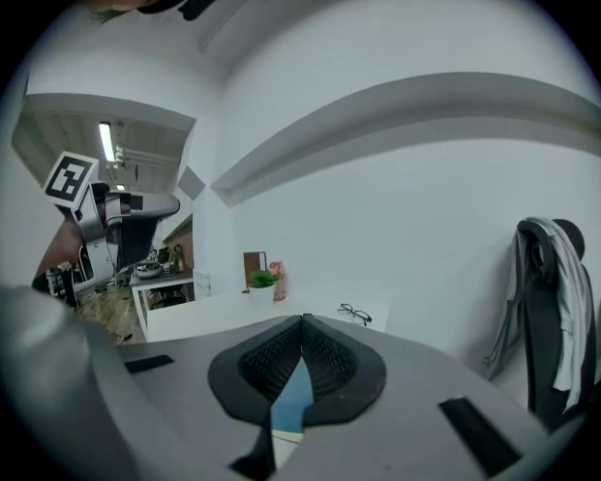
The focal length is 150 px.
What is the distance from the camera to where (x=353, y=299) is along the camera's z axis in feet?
1.66

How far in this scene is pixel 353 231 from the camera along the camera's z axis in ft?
1.68

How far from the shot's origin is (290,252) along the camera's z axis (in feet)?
2.28

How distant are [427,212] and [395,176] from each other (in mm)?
156

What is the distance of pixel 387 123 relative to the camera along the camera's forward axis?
405 millimetres

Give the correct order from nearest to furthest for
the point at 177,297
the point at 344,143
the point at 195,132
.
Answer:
1. the point at 344,143
2. the point at 195,132
3. the point at 177,297

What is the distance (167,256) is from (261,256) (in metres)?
4.33

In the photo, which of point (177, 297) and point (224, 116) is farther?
point (177, 297)

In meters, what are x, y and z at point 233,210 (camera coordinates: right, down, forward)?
(-0.497, -0.224, 1.026)

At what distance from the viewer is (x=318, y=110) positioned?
0.41 m

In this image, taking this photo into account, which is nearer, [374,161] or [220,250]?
[374,161]

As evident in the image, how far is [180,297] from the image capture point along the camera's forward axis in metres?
2.44

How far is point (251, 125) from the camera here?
63.7 cm

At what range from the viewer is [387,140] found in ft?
1.36

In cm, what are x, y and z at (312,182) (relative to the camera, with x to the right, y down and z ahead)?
(5.0, -25.4, 61.3)

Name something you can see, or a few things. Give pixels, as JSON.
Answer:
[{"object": "teal cover", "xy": [294, 390]}]

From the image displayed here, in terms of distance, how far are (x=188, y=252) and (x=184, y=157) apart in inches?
62.76

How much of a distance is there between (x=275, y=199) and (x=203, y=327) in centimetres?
64.9
